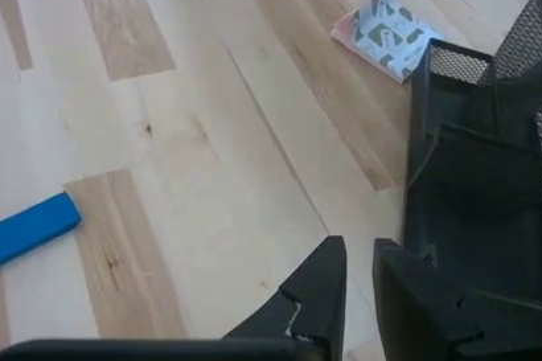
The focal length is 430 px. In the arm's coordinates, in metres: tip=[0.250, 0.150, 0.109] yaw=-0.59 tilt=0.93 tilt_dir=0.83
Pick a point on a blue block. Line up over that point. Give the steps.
Blue block: pixel (7, 238)
Going straight down, the gripper lands at: (288, 349)
Gap right in the picture ≈ -0.149 m
Gap up in the picture ≈ 0.047 m
Picture right, in the arm's axes = (cos(yaw), sin(yaw)) = (cos(-0.59), sin(-0.59)) = (0.831, -0.556)
Picture up, in the arm's axes = (-sin(yaw), cos(yaw)) = (0.556, 0.831)
Move = gap right · picture right + gap up · picture up = -0.149 · (0.831, -0.556) + 0.047 · (0.556, 0.831) = (-0.098, 0.122) m
Goal = tip + move = (0.250, 0.150) + (-0.098, 0.122) = (0.152, 0.272) m
Length of the move = √((-0.098)² + 0.122²) = 0.156 m
Lined up before the move (within 0.02 m)? 0.156 ≥ 0.02, so no
